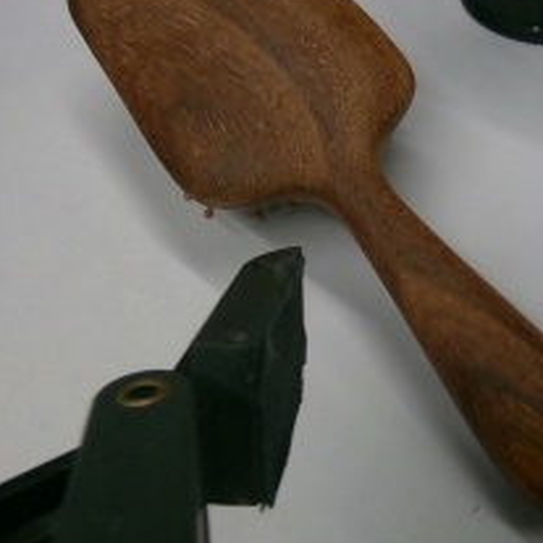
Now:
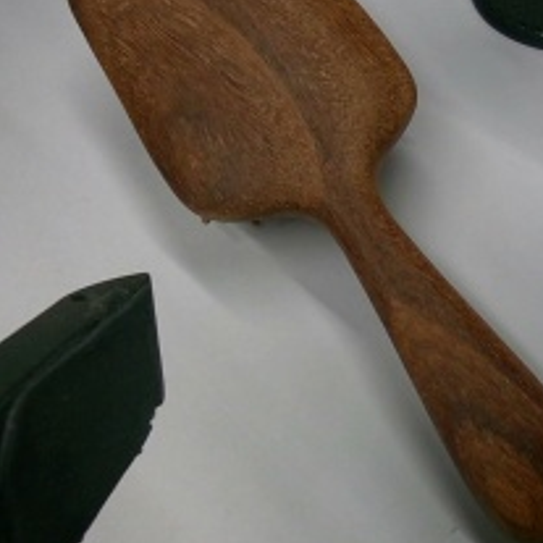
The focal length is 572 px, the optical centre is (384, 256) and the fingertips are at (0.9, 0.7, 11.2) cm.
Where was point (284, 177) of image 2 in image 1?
[287, 158]
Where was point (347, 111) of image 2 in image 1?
[347, 94]
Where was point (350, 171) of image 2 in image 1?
[352, 151]
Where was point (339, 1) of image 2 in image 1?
out of view
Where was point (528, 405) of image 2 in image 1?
out of view
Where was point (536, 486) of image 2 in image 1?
out of view
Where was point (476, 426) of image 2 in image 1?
[494, 391]
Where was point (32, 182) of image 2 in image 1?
[32, 191]
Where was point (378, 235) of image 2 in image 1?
[383, 210]
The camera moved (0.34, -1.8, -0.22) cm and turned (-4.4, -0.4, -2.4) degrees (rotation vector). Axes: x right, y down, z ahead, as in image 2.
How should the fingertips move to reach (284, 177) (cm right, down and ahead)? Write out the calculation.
In image 1: (287, 158)
Lens distortion: small
Without the rotation = (287, 158) rotated by (4.4, 0.4, 2.4) degrees = (295, 108)
Disparity in y = 108 − 177 = -69 px
Pixels from centre = 108 − 256 = -148 px
Depth = (focal length × move down − pixels from centre × move ahead) ÷ disparity = (572 × (-1.8) − (-148) × (-0.22)) ÷ (-69) = (-1029.6 − 32.56) ÷ (-69) = -1062.16 ÷ (-69) = 15.4 cm
Right of the camera = (x − centre x) × depth ÷ focal length = (284 − 384) × 15.4 ÷ 572 = -2.7 cm
Down from the camera = (y − centre y) × depth ÷ focal length = (177 − 256) × 15.4 ÷ 572 = -2.1 cm
Offset = (right, down, depth) − fingertips = (-2.7, -2.1, 15.4) − (0.9, 0.7, 11.2) = (-3.6, -2.8, 4.2) cm
If I closed now, would that point be between the fingertips? no
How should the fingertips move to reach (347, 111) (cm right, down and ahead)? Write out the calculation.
In image 1: (347, 94)
Lens distortion: small
Without the rotation = (347, 94) rotated by (4.4, 0.4, 2.4) degrees = (358, 44)
Disparity in y = 44 − 111 = -67 px
Pixels from centre = 44 − 256 = -212 px
Depth = (focal length × move down − pixels from centre × move ahead) ÷ disparity = (572 × (-1.8) − (-212) × (-0.22)) ÷ (-67) = (-1029.6 − 46.64) ÷ (-67) = -1076.24 ÷ (-67) = 16.1 cm
Right of the camera = (x − centre x) × depth ÷ focal length = (347 − 384) × 16.1 ÷ 572 = -1.0 cm
Down from the camera = (y − centre y) × depth ÷ focal length = (111 − 256) × 16.1 ÷ 572 = -4.1 cm
Offset = (right, down, depth) − fingertips = (-1.0, -4.1, 16.1) − (0.9, 0.7, 11.2) = (-1.9, -4.8, 4.9) cm
If I closed now, would that point be between the fingertips? no
